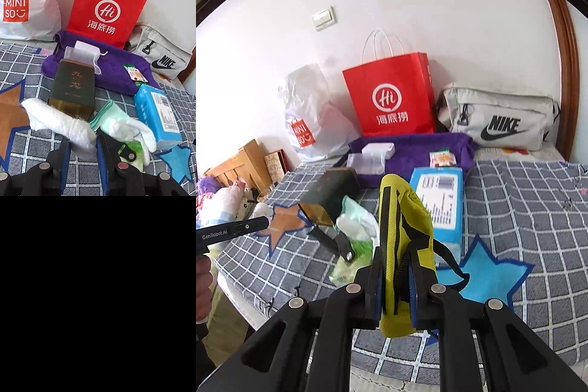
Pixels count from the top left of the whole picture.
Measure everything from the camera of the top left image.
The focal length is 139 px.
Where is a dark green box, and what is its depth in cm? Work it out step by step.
Position in the image: (74, 87)
Edges: (54, 82), (94, 95)
Size in the image = sqrt((94 - 54)^2 + (95 - 82)^2) = 42 px
Actual size ≈ 7.5 cm
Depth = focal length * actual size / size in the image = 139 * 7.5 / 42 = 24.8 cm
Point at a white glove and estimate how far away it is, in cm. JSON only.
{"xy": [121, 125], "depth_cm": 24.1}
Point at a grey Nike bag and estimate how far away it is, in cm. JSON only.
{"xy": [162, 55], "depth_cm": 48.4}
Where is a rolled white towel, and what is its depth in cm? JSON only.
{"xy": [57, 121], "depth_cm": 11.9}
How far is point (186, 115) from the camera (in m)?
0.43
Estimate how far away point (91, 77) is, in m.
0.28
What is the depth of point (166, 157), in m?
0.28
